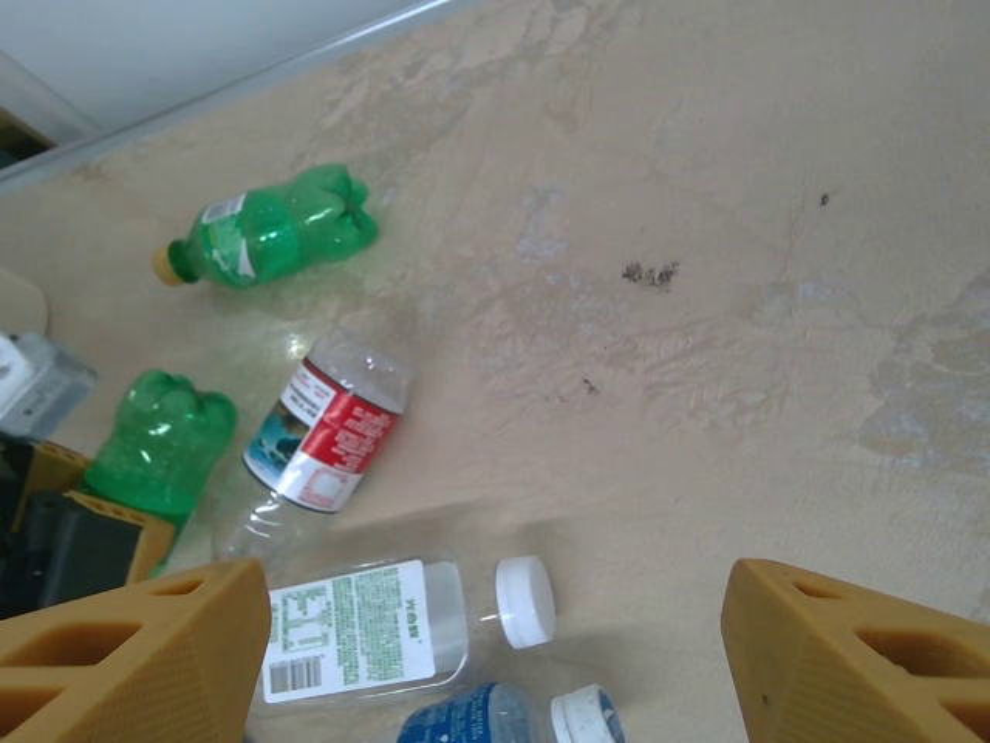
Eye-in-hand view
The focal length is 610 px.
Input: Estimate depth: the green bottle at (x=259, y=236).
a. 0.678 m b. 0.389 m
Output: b. 0.389 m
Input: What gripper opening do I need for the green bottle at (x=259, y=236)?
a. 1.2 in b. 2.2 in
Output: b. 2.2 in
